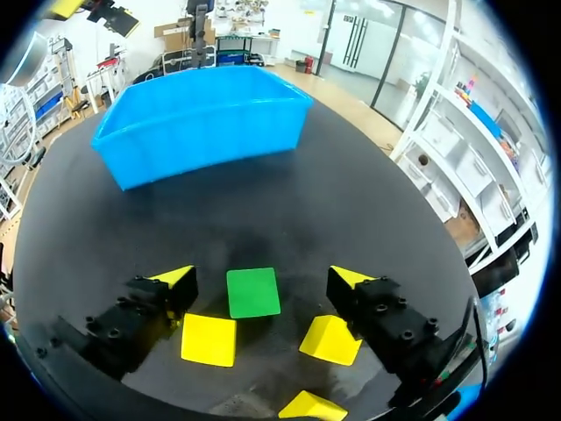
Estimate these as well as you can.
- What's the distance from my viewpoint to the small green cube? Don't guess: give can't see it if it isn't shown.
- Looks like 0.097 meters.
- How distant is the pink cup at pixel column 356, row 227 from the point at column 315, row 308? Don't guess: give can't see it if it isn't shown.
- can't see it
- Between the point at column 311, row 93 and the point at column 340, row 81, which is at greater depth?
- The point at column 340, row 81 is further away.
